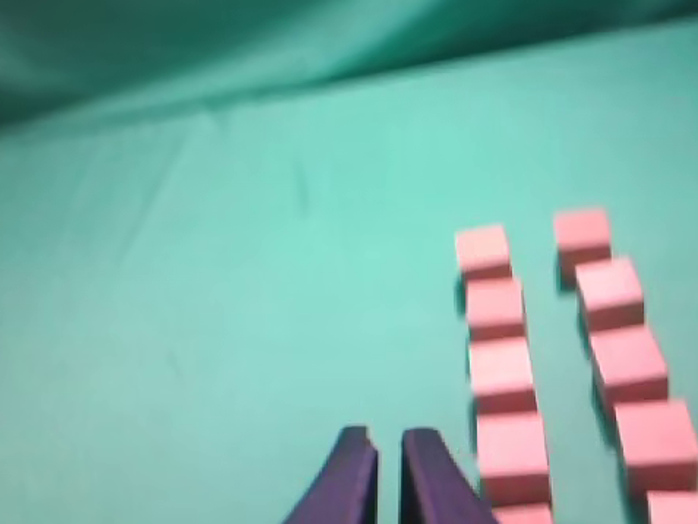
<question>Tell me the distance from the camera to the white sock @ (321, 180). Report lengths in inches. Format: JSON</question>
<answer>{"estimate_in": null}</answer>
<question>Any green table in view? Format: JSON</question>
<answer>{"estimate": true}</answer>
